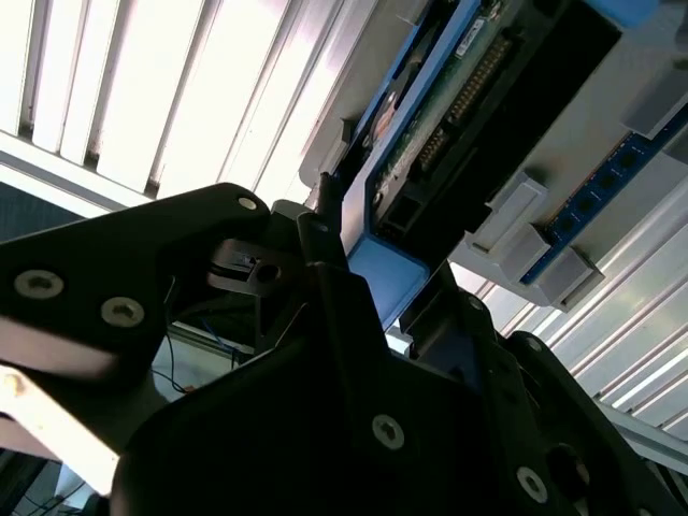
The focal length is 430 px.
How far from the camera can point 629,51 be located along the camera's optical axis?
218 mm

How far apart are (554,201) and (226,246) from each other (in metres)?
0.231

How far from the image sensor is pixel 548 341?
13.19 inches

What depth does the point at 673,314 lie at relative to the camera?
0.318 m

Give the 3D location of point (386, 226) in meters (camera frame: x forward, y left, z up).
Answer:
(0.113, -0.012, 0.008)

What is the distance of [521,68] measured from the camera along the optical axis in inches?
3.60

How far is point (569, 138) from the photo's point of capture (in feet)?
0.793

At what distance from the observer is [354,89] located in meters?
0.235

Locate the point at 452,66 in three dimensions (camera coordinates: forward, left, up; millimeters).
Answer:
(113, -29, 51)

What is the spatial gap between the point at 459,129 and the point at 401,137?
3.4 cm

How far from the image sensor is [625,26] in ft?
0.279

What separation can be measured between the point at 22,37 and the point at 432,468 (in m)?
0.293

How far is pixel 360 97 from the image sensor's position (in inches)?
9.33

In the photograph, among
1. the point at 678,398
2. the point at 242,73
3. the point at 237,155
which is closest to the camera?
the point at 242,73

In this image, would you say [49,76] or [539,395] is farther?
[49,76]

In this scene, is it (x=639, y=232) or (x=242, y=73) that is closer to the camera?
(x=242, y=73)

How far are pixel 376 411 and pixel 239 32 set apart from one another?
22.4cm

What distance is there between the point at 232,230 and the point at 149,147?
0.196m

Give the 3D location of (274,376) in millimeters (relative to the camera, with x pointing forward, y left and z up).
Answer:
(72, 12, -21)

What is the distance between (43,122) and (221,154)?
0.108 meters

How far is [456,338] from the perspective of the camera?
0.106 meters

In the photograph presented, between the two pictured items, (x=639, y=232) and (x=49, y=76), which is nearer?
(x=49, y=76)

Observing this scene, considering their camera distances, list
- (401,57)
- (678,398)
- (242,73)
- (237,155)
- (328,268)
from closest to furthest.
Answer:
1. (328,268)
2. (401,57)
3. (242,73)
4. (237,155)
5. (678,398)
